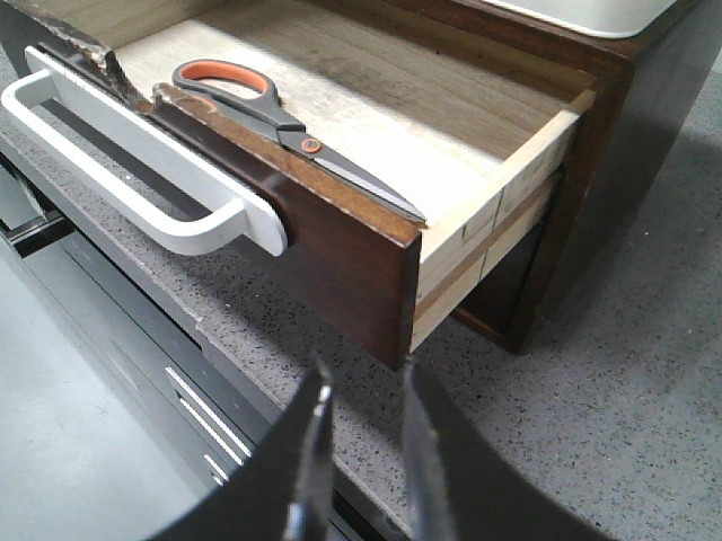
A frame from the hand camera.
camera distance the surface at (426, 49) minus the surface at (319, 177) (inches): 7.6
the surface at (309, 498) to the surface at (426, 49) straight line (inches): 14.3
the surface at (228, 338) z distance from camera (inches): 14.4
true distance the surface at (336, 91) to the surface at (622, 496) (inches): 11.4
